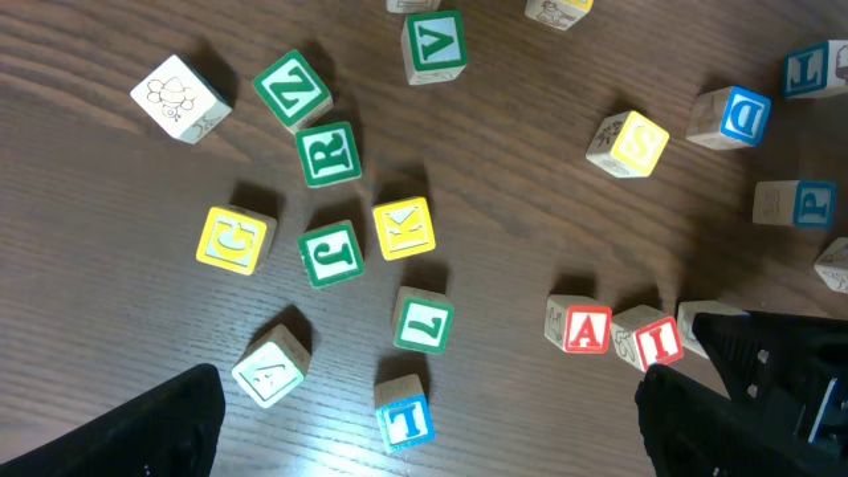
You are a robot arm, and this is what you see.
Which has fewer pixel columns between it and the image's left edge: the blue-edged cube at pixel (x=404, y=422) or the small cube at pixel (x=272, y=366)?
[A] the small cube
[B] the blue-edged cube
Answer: A
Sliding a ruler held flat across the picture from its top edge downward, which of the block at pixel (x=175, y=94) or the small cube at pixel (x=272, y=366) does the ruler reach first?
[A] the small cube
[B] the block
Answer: B
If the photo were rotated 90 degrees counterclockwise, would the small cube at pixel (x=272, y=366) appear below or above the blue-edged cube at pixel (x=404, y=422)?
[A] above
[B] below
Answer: B
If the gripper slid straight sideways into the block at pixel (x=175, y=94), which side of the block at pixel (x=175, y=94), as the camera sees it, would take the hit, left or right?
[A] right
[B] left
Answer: A
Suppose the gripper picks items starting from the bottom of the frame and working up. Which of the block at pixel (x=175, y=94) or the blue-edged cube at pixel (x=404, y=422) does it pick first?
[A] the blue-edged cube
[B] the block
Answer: A
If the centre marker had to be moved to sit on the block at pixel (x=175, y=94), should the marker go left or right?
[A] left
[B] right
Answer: A
